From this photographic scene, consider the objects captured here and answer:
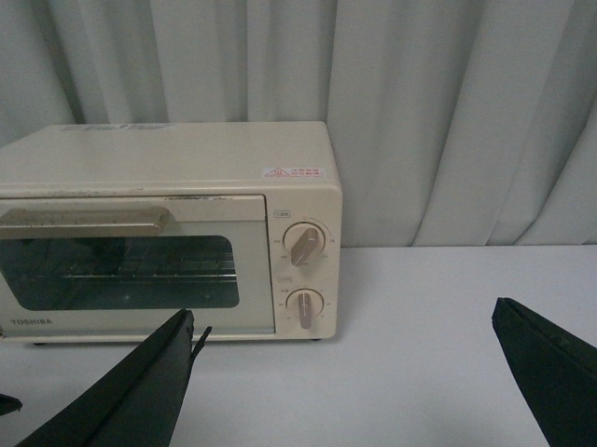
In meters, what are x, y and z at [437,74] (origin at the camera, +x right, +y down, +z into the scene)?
(0.168, -0.187, 0.450)

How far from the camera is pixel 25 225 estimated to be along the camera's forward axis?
0.943 feet

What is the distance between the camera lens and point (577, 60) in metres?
0.427

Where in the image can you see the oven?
(167,241)

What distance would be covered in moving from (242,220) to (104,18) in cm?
28.5

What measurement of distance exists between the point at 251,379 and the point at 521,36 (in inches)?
18.40

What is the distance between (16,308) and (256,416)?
0.877 ft

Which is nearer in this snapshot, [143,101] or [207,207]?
[207,207]

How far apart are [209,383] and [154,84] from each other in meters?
0.358

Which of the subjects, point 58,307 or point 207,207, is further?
point 58,307

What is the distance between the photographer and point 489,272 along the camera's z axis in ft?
1.794

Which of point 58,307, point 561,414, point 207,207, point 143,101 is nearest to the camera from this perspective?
point 561,414

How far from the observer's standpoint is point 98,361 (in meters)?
0.409

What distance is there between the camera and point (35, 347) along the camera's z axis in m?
0.425

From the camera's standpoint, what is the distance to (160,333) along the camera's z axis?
0.086 meters

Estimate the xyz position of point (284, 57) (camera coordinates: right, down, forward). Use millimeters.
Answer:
(-17, -200, 432)

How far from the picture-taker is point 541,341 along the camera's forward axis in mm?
82

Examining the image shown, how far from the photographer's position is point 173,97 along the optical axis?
1.478 feet
